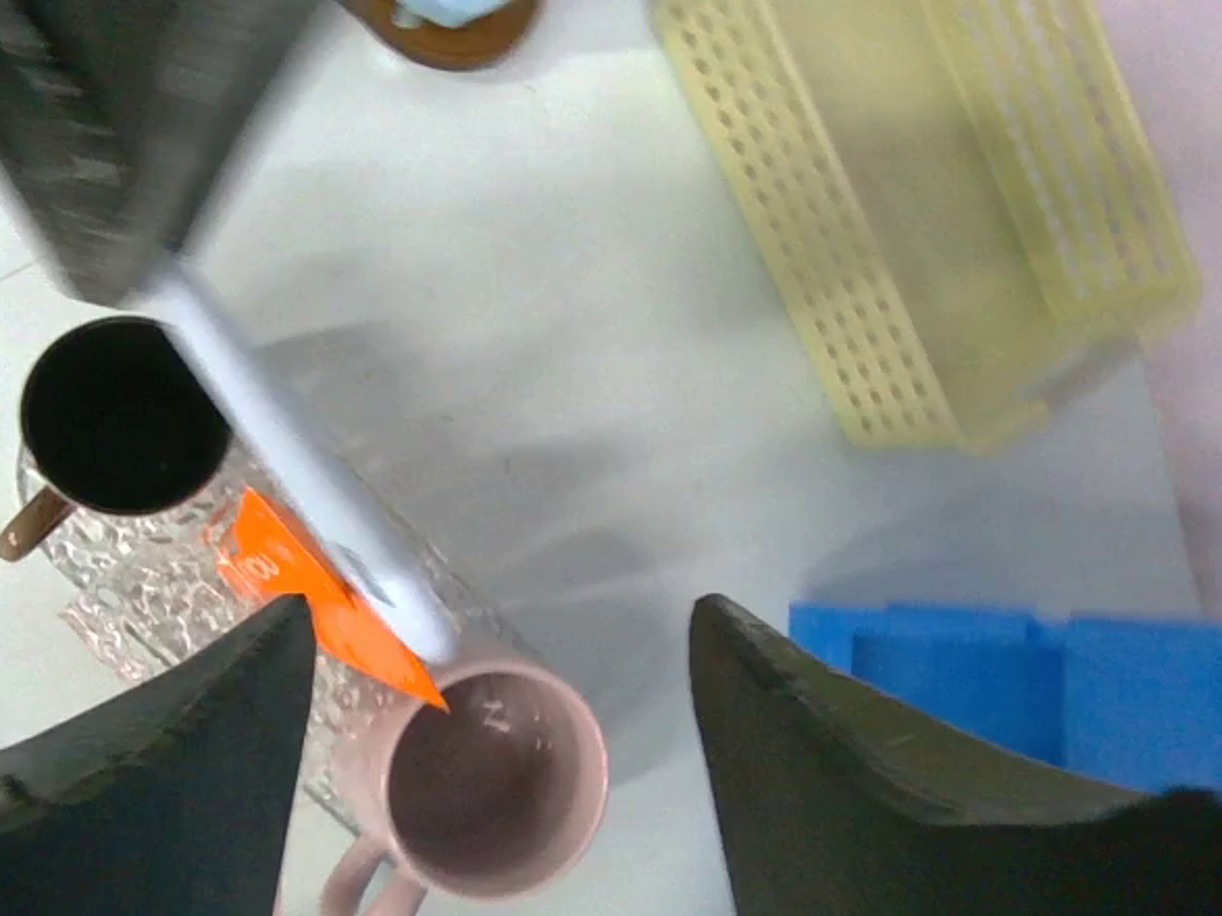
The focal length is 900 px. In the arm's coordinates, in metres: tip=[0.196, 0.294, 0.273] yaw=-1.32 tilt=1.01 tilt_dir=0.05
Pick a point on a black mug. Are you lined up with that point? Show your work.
Black mug: at (123, 427)
Going straight down, the gripper lands at: (441, 602)
Offset right in the picture ≈ -0.084 m
Offset up in the picture ≈ 0.068 m
Picture right, in the arm's axes = (cos(yaw), sin(yaw)) = (cos(-1.32), sin(-1.32)) = (0.248, -0.969)
Picture up, in the arm's axes = (-sin(yaw), cos(yaw)) = (0.969, 0.248)
Move = offset right × picture right + offset up × picture up = -0.084 × (0.248, -0.969) + 0.068 × (0.969, 0.248) = (0.045, 0.098) m
New position = tip + move = (0.196, 0.294) + (0.045, 0.098) = (0.241, 0.392) m
Distance to move = √(0.045² + 0.098²) = 0.108 m
Lined up (within 0.02 m)? 0.108 ≥ 0.02, so no
